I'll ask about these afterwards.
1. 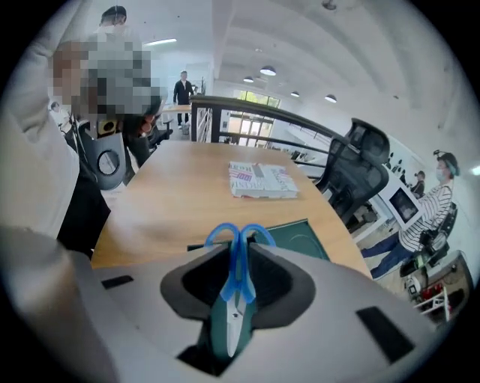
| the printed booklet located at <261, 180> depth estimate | 15.2 inches |
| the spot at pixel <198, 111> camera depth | 24.6 inches |
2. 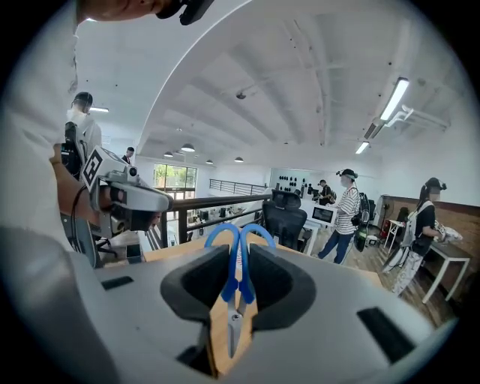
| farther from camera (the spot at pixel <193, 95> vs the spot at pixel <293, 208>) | the spot at pixel <193, 95> |
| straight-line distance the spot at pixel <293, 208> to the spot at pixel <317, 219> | 25.6 inches |
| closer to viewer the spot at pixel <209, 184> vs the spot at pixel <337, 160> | the spot at pixel <337, 160> |
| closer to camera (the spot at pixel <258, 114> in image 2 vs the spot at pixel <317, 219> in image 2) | the spot at pixel <317, 219> in image 2 |
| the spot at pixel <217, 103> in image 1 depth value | 23.3 inches |
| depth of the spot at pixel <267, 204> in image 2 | 49.1 inches |
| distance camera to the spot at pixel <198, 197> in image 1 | 12.5 inches |
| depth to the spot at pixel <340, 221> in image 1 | 14.1 inches |
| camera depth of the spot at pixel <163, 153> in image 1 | 18.1 inches |
